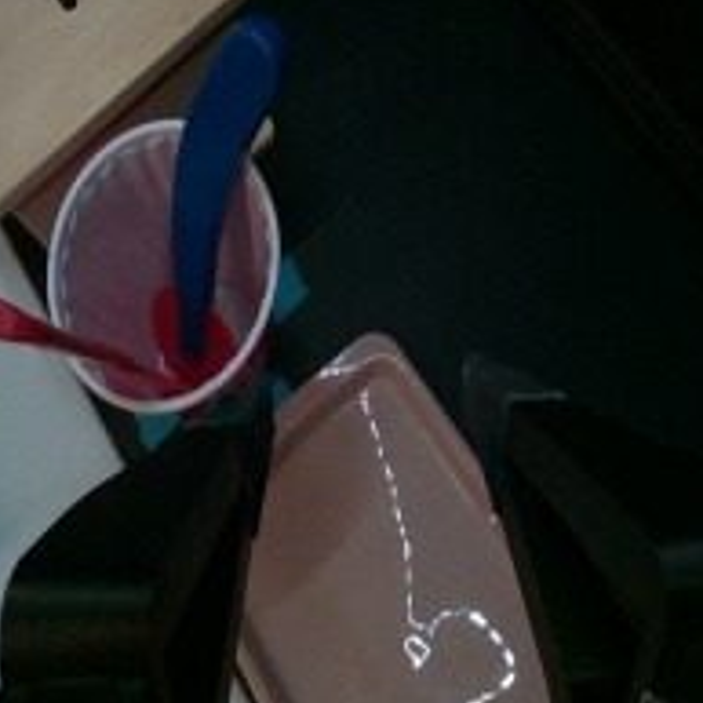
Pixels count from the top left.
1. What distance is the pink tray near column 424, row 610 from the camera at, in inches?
12.1 in
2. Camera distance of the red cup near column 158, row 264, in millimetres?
300 mm
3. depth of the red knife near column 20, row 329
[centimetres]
14.6 cm
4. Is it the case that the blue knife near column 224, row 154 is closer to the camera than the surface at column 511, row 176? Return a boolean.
true
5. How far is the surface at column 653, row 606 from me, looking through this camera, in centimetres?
7.4 cm
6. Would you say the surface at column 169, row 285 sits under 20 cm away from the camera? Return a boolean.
false
